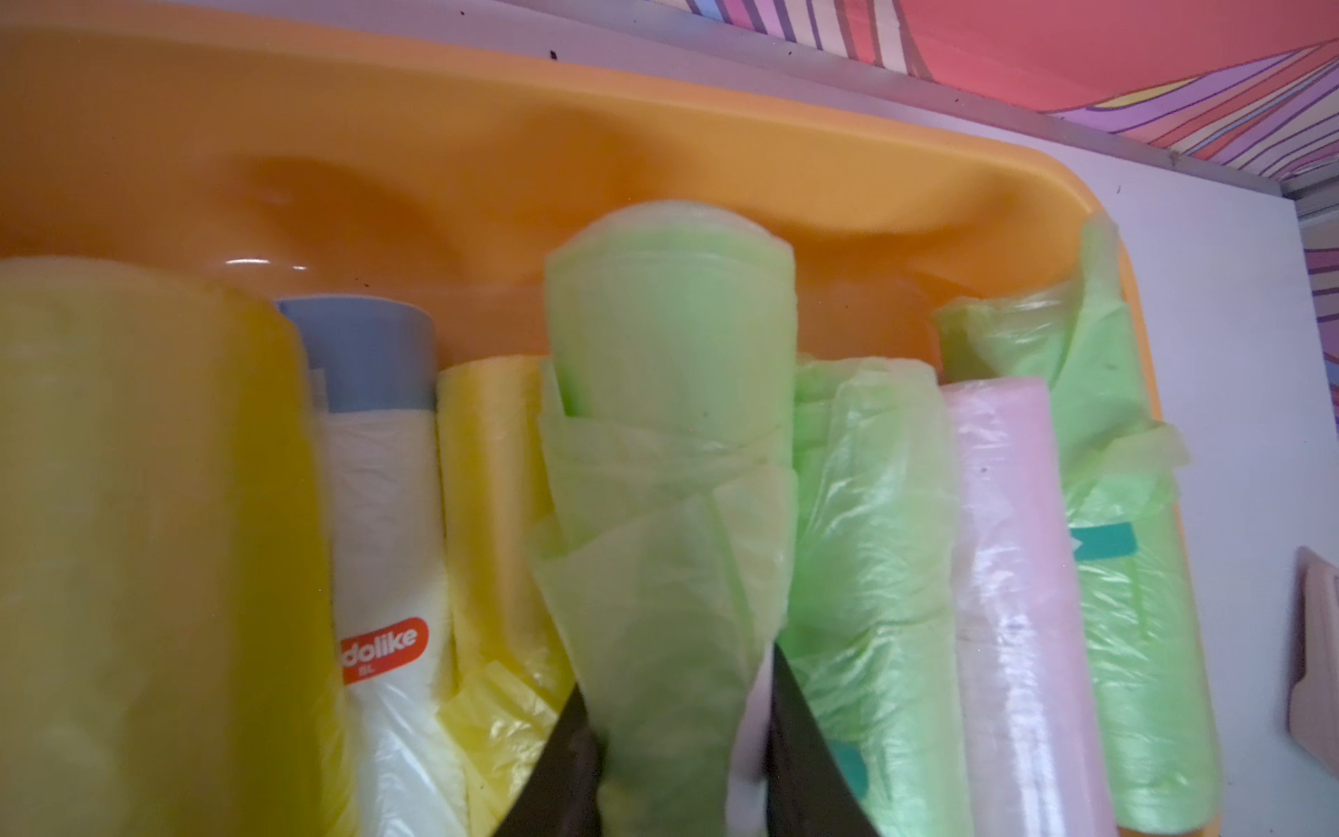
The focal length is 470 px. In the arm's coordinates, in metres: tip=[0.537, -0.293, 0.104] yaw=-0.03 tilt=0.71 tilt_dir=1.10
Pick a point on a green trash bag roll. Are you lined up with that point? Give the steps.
Green trash bag roll: pixel (1062, 333)
Going straight down, the gripper lands at: (671, 676)
Offset right in the image ~ 0.120 m
Offset up in the image ~ 0.078 m
Image right, in the arm's axes = (cos(yaw), sin(yaw)) = (cos(-0.03), sin(-0.03)) = (1.000, -0.030)
Image up, in the arm's axes = (-sin(yaw), cos(yaw)) = (0.030, 1.000)
Move = offset right * image right + offset up * image up = 0.120 * (1.000, -0.030) + 0.078 * (0.030, 1.000) = (0.122, 0.074) m
Goal = tip + move = (0.537, -0.293) + (0.122, 0.074) = (0.659, -0.219) m
Length of the move = sqrt(0.122**2 + 0.074**2) = 0.143 m
Lined up (within 0.02 m)? 0.143 >= 0.02, so no
